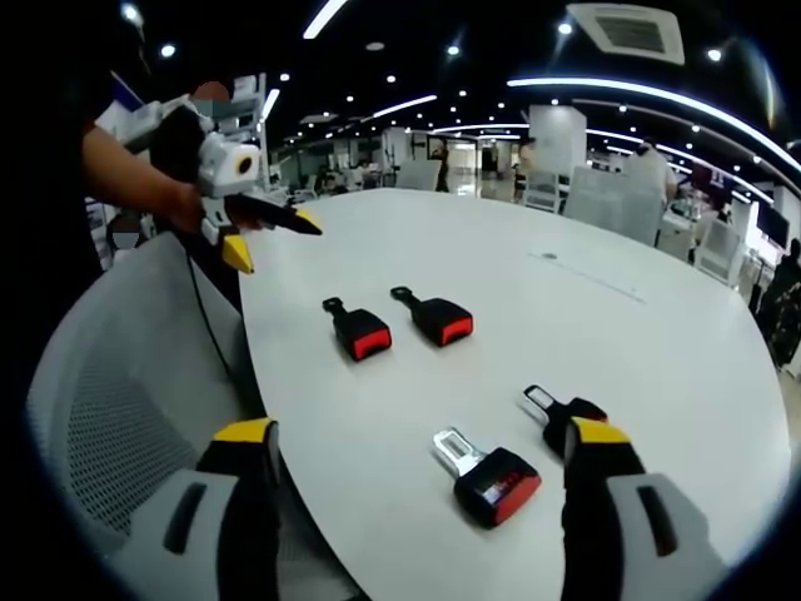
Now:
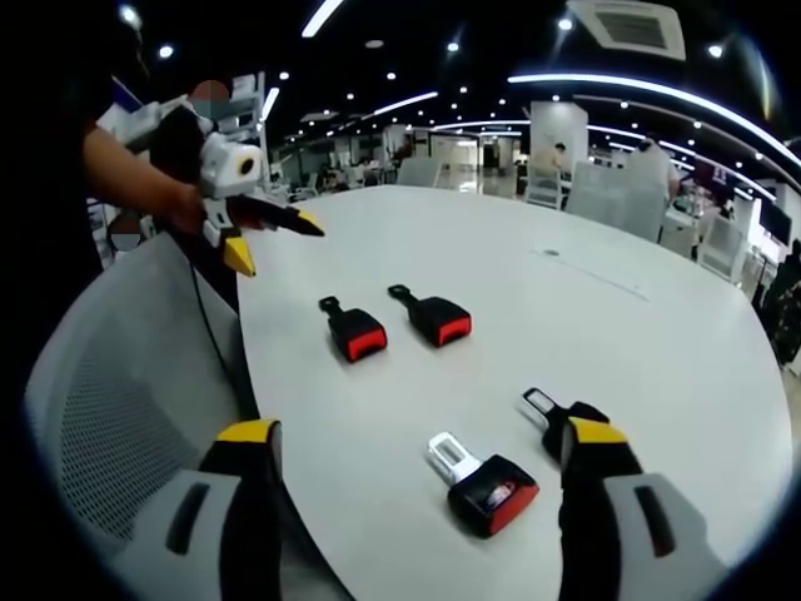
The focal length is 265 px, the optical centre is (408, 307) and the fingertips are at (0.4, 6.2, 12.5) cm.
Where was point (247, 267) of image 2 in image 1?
[245, 264]
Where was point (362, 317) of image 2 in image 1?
[367, 317]
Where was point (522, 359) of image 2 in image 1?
[523, 358]
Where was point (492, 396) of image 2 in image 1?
[493, 394]
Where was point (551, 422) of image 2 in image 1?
[551, 417]
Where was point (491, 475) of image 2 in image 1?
[495, 467]
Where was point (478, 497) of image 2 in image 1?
[484, 488]
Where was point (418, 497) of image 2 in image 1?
[424, 491]
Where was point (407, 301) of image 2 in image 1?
[409, 302]
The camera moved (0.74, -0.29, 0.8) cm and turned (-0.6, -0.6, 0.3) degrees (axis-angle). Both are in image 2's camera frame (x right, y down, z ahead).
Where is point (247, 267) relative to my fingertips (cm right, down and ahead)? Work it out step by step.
In image 1: (245, 264)
Lens distortion: too large to triangulate
Depth ~ 22.6 cm
Right of the camera ~ -16.0 cm
Down from the camera ~ -4.0 cm
Offset = (right, down, depth) - fingertips = (-16.0, -4.0, 22.6) - (0.4, 6.2, 12.5) = (-16.4, -10.2, 10.1) cm
Would the fingertips close on that exact spot? no
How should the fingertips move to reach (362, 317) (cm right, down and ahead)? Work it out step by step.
In image 1: (367, 317)
Lens distortion: small
Corrected for the turn = (367, 317) rotated by (0.6, 0.6, -0.3) degrees = (370, 314)
Shift in x = 370 - 362 = 8 px, too small to triangulate
Depth ~ 30.4 cm
Right of the camera = (x - centre x) * depth / focal length = (362 - 408) * 30.4 / 265 = -5.3 cm
Down from the camera = (y - centre y) * depth / focal length = (317 - 307) * 30.4 / 265 = 1.1 cm
Offset = (right, down, depth) - fingertips = (-5.3, 1.1, 30.4) - (0.4, 6.2, 12.5) = (-5.7, -5.1, 17.9) cm
Would the fingertips close on that exact spot? no
